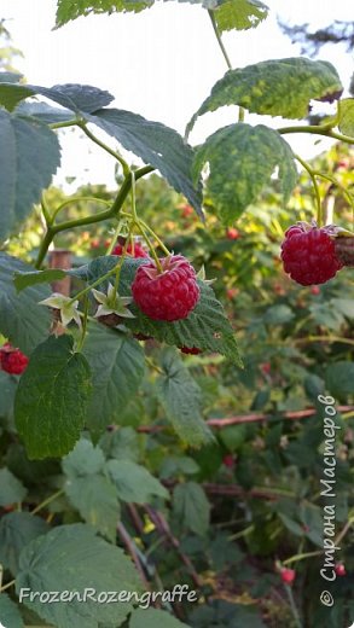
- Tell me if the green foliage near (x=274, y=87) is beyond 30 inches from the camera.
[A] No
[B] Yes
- [A]
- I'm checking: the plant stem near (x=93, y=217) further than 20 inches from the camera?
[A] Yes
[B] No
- [B]
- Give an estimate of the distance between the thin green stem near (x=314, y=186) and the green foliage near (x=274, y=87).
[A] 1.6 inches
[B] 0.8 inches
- [A]
